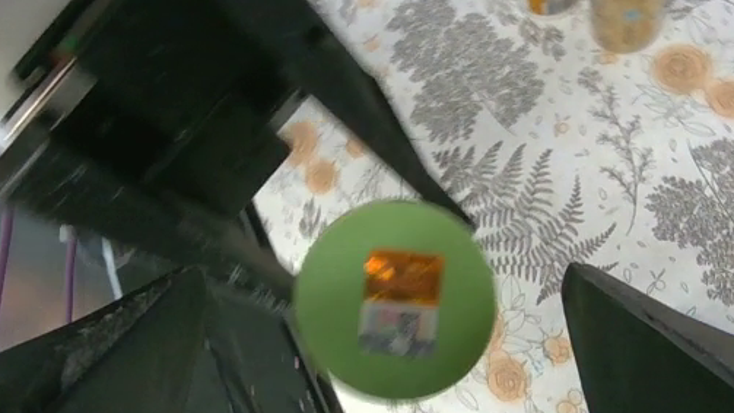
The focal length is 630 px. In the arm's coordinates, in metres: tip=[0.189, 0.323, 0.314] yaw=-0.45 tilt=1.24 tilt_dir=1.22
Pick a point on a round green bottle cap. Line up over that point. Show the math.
Round green bottle cap: pixel (396, 334)
Going straight down, the gripper lands at: (386, 279)
Gap right in the picture ≈ 0.001 m
Gap up in the picture ≈ -0.013 m
Picture right, in the arm's axes = (cos(yaw), sin(yaw)) = (cos(-0.45), sin(-0.45)) = (0.900, -0.435)
Picture up, in the arm's axes = (-sin(yaw), cos(yaw)) = (0.435, 0.900)
Move = gap right × picture right + gap up × picture up = 0.001 × (0.900, -0.435) + (-0.013) × (0.435, 0.900) = (-0.005, -0.012) m
Goal = tip + move = (0.189, 0.323) + (-0.005, -0.012) = (0.184, 0.311) m
Length of the move = √((-0.005)² + (-0.012)²) = 0.013 m
Lined up to begin with (within 0.02 m)? 0.013 < 0.02, so yes
